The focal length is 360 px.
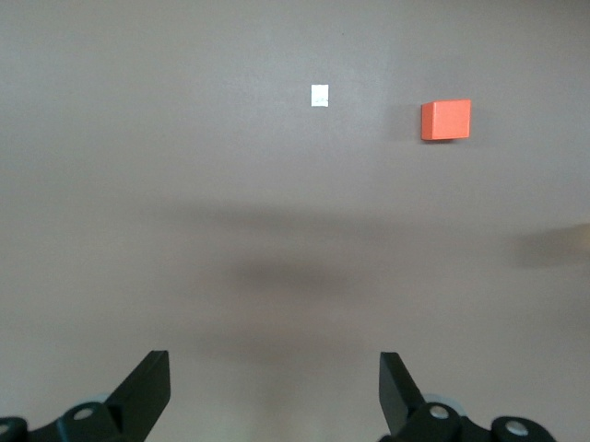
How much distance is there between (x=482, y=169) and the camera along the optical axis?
1.725ft

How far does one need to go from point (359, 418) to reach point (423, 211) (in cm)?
38.3

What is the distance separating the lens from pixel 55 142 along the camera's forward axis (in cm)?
52.9

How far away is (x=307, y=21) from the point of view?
1.591ft

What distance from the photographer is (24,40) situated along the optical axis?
49.8cm

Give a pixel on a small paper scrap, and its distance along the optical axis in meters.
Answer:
[319,96], 0.507 meters

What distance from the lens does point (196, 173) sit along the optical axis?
53.6 cm

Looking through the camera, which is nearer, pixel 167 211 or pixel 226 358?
pixel 167 211

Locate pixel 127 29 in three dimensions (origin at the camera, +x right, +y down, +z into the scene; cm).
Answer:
(-23.6, -27.3, 49.2)

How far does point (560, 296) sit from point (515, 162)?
0.770 ft

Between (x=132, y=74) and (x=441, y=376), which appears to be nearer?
(x=132, y=74)

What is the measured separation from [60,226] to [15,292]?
0.483 feet

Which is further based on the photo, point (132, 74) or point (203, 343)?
point (203, 343)

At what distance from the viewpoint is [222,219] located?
552mm

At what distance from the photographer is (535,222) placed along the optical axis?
1.777 feet

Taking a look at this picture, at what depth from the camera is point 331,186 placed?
537 mm

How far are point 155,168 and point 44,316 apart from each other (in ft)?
1.066

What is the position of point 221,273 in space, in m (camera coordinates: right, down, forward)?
(-0.122, 0.078, 0.572)
